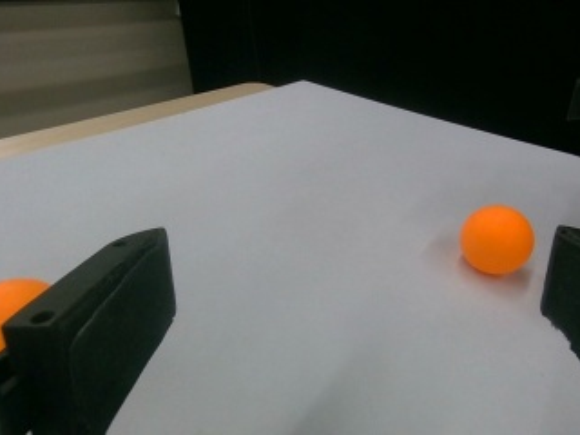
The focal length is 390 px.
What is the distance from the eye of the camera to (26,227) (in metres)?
0.259

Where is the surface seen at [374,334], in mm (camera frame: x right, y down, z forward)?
(42, 58, 192)

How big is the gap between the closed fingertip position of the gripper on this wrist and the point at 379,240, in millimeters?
148

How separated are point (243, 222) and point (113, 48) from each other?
1424 millimetres

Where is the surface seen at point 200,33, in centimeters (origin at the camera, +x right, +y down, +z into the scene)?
(-26.5, -55.0, 119.3)

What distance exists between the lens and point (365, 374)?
0.569 ft

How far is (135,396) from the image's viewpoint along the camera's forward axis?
0.165 metres

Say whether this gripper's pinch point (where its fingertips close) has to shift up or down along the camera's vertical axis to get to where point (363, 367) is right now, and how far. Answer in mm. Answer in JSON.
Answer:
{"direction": "down", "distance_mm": 60}

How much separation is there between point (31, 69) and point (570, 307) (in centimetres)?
155.8

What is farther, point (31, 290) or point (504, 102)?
point (504, 102)

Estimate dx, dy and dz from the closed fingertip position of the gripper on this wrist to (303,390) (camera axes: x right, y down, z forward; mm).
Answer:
(-12, 66, 54)

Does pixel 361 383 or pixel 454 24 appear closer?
pixel 361 383

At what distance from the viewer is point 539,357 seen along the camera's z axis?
180mm

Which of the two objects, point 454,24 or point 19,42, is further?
point 19,42

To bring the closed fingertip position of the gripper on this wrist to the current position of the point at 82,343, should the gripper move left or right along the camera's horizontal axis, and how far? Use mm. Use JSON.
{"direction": "left", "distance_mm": 48}

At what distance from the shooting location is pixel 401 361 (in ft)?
0.586

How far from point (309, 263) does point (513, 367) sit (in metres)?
0.118

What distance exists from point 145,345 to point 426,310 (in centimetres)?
16.4

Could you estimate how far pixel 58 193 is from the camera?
29.4 centimetres

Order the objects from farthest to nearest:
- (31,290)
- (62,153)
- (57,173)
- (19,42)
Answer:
(19,42) > (62,153) > (57,173) > (31,290)

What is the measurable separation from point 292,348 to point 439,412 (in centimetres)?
6.9

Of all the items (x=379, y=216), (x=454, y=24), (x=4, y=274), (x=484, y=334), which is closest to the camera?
(x=484, y=334)

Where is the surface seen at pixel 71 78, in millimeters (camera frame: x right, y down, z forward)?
(-731, -467, 1370)

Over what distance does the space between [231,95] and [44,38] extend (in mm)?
1054

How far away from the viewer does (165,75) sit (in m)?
1.597

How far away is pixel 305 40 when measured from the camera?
3.563 feet

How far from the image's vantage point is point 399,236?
0.848 feet
